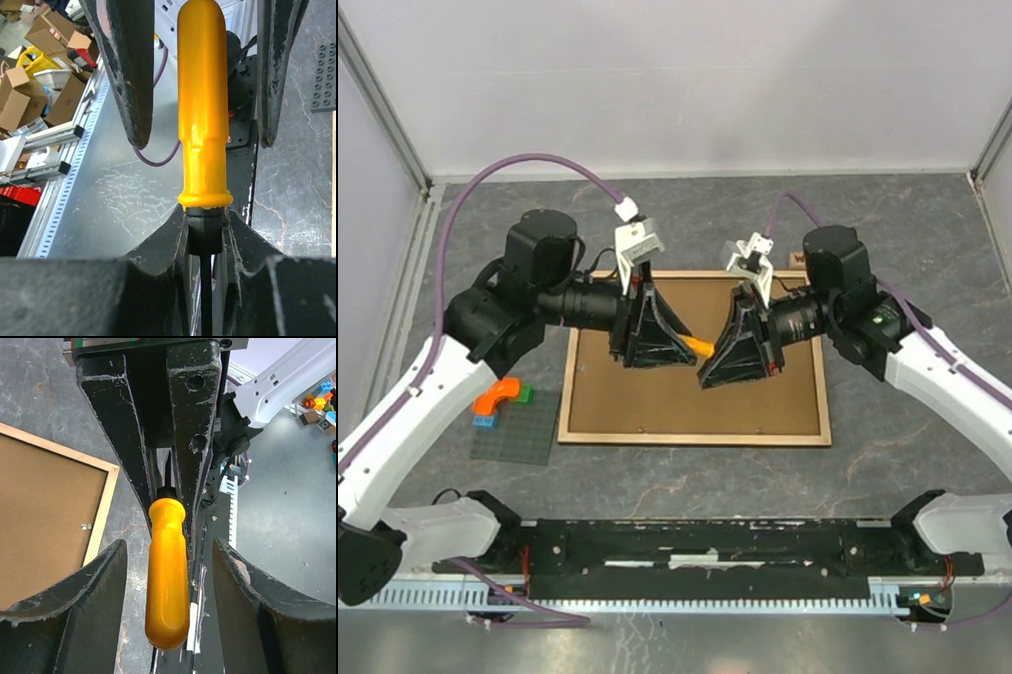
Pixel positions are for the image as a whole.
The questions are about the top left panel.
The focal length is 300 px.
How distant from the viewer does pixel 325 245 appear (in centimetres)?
34.5

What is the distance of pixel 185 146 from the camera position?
0.104m

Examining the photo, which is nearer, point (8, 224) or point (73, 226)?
point (73, 226)

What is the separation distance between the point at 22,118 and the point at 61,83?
0.429 metres

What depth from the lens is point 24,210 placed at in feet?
3.451

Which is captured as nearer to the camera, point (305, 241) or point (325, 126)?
point (305, 241)

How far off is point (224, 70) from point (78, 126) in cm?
77.7

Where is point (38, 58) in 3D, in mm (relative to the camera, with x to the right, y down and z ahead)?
(-1122, -959, 2836)

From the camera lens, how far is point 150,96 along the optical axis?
0.119 metres

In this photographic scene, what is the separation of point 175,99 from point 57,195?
37.5 centimetres

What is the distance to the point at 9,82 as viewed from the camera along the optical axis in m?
2.621

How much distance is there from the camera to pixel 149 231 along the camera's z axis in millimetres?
533

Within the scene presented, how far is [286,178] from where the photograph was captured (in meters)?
0.416

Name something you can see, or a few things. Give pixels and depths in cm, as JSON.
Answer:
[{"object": "orange-handled screwdriver", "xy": [202, 105], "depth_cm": 9.9}]

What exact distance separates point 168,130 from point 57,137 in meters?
0.387

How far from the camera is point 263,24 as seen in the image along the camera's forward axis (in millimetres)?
85

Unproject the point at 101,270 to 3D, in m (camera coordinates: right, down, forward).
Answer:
(-0.007, 0.011, 0.035)

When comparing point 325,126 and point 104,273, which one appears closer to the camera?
point 104,273
